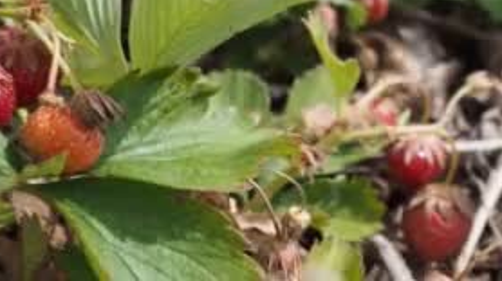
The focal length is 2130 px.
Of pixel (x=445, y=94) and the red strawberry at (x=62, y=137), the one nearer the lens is the red strawberry at (x=62, y=137).
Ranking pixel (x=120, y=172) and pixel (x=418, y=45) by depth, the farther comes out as pixel (x=418, y=45).
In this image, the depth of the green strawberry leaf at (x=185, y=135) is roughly 15.3 in.
